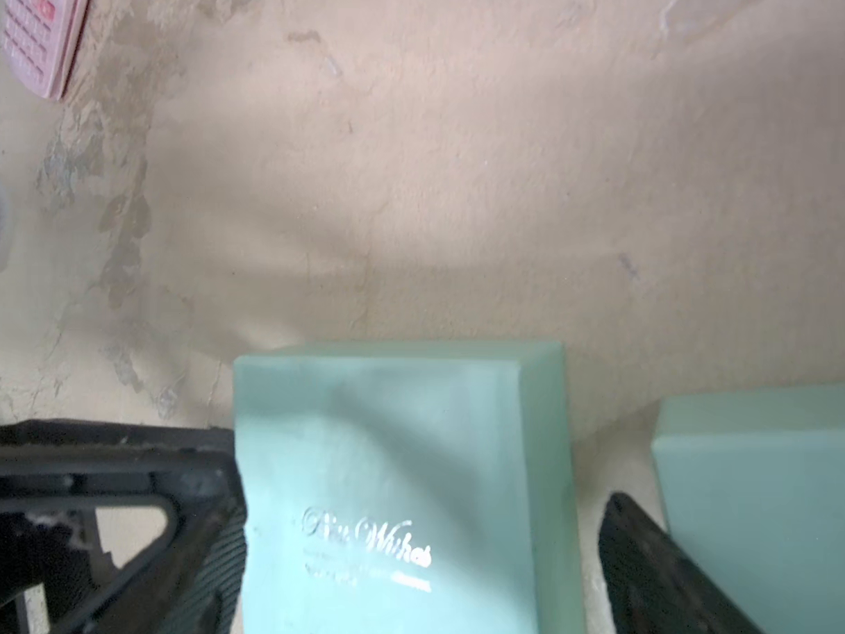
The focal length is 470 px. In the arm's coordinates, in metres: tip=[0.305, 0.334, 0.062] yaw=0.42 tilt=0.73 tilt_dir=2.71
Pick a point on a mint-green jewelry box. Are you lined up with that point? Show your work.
Mint-green jewelry box: pixel (394, 430)
Where the gripper would land if it went straight down: (445, 513)
Offset right in the picture ≈ -0.013 m
Offset up in the picture ≈ 0.016 m
Picture right, in the arm's axes = (cos(yaw), sin(yaw)) = (cos(0.42), sin(0.42)) = (0.913, 0.408)
Picture up, in the arm's axes = (-sin(yaw), cos(yaw)) = (-0.408, 0.913)
Move = offset right × picture right + offset up × picture up = -0.013 × (0.913, 0.408) + 0.016 × (-0.408, 0.913) = (-0.018, 0.009) m
New position = tip + move = (0.305, 0.334) + (-0.018, 0.009) = (0.287, 0.343) m
Length of the move = √((-0.018)² + 0.009²) = 0.02012 m
Lined up (within 0.02 m)? 0.02012 ≥ 0.02, so no
